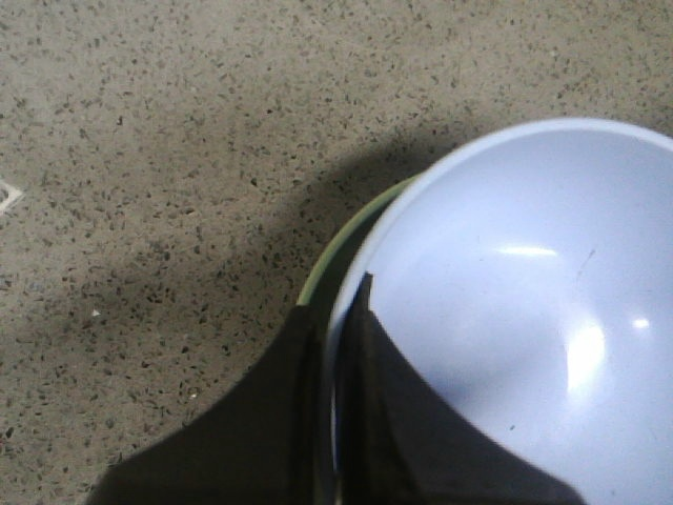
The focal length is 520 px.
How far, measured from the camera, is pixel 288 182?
19.6 centimetres

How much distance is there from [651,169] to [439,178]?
0.196 feet

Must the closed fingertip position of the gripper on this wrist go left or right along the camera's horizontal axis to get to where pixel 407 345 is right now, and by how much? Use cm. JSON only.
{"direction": "right", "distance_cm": 2.2}

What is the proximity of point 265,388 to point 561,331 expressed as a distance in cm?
12.3

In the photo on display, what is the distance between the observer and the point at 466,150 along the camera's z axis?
0.419 feet

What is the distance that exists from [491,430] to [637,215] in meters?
0.078

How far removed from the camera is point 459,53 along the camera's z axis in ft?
0.727

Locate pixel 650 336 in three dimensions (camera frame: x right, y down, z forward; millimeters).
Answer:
(98, 33, 164)

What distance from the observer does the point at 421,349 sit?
0.517ft

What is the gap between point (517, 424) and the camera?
0.539 ft

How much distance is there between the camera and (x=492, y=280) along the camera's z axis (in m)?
0.163

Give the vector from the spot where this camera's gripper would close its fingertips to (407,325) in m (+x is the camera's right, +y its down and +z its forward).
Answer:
(0.022, -0.005, 0.039)

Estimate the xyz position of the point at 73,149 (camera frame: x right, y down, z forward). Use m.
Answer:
(-0.091, -0.028, 0.181)

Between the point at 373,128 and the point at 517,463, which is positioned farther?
the point at 373,128

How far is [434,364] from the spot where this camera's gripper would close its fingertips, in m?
0.053

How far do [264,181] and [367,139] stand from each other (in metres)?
0.045

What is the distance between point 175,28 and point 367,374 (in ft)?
0.537

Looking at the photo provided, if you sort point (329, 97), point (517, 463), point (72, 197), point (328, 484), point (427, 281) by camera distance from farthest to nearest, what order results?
point (329, 97) > point (72, 197) > point (427, 281) > point (328, 484) > point (517, 463)

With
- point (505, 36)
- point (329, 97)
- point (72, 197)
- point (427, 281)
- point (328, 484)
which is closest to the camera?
point (328, 484)

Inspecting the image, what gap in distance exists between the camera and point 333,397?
108mm

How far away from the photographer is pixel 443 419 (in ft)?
0.235

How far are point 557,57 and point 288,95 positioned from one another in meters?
0.123

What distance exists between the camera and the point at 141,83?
0.190 m

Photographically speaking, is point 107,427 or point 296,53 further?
point 296,53

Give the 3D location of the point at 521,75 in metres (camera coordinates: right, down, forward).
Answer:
(0.080, -0.068, 0.227)

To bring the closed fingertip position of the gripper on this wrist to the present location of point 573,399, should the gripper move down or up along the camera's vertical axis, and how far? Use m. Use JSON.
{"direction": "down", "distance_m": 0.021}

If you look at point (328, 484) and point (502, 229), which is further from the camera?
point (502, 229)
